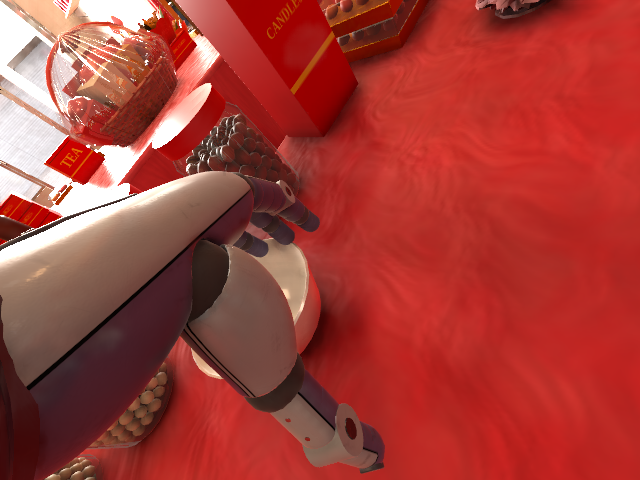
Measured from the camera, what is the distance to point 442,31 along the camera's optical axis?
1.167 ft

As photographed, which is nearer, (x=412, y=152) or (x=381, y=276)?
(x=381, y=276)

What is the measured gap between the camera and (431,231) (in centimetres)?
23.0

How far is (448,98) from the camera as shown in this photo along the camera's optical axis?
0.293 meters

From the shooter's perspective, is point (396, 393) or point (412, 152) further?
point (412, 152)

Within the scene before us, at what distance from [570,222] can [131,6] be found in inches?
214.20

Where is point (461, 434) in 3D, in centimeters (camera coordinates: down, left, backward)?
(11.0, -8.0, -15.9)

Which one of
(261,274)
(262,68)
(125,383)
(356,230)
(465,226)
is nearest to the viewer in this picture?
(125,383)

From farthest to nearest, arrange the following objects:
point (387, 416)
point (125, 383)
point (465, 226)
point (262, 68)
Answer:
point (262, 68), point (465, 226), point (387, 416), point (125, 383)

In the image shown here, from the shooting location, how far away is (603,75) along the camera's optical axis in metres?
0.216

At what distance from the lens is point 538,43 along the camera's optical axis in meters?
0.264

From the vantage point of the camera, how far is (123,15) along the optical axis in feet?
13.236

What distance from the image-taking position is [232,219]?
0.101 meters

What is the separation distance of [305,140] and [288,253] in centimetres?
22.4

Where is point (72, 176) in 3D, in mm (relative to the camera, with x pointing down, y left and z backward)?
(-295, 1151, -1310)

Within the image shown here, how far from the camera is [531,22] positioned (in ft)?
0.925

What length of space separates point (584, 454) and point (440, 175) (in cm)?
19.9

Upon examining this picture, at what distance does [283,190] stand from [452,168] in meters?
0.161

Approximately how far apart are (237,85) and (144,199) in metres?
1.327

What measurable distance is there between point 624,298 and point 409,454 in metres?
0.147

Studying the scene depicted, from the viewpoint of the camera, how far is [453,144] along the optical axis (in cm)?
26.1

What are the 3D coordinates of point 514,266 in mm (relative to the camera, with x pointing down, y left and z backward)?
(17, -128, -186)

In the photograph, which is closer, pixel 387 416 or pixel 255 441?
pixel 387 416
